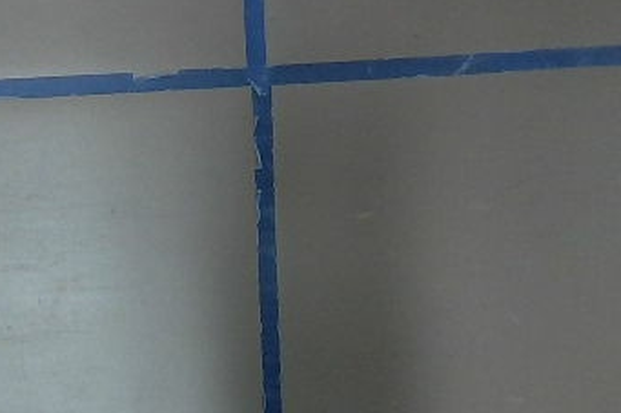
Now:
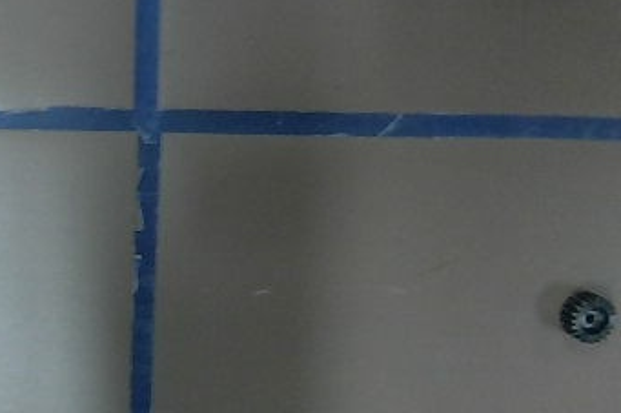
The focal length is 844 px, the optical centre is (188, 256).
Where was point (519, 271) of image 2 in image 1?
[587, 183]
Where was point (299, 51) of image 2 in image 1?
[382, 9]
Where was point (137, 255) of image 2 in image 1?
[258, 190]
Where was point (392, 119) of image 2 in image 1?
[465, 59]
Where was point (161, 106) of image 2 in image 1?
[269, 63]
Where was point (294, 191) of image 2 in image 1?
[386, 127]
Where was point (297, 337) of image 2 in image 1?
[397, 252]
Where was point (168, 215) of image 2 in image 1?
[282, 155]
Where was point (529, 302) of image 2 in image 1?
[597, 209]
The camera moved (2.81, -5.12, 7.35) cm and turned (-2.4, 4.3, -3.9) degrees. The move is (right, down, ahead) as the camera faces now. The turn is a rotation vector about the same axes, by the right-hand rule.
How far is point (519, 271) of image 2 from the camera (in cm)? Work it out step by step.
In image 1: (587, 183)
Lens distortion: small
Without the rotation = (587, 183) rotated by (2.4, -4.3, 3.9) degrees = (518, 175)
Parallax in y = 175 - 271 = -96 px
Pixels from centre = 175 - 256 = -81 px
Depth = (focal length · move down - pixels from centre · move ahead) / parallax = (844 · (-5.12) - (-81) · 7.35) / (-96) = (-4321.28 - (-595.35)) / (-96) = -3725.93 / (-96) = 38.8 cm
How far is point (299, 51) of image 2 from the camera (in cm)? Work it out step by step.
In image 1: (382, 9)
Lens distortion: small
Without the rotation = (382, 9) rotated by (2.4, -4.3, 3.9) degrees = (336, -14)
Parallax in y = -14 - 51 = -65 px
Pixels from centre = -14 - 256 = -270 px
Depth = (focal length · move down - pixels from centre · move ahead) / parallax = (844 · (-5.12) - (-270) · 7.35) / (-65) = (-4321.28 - (-1984.5)) / (-65) = -2336.78 / (-65) = 36.0 cm
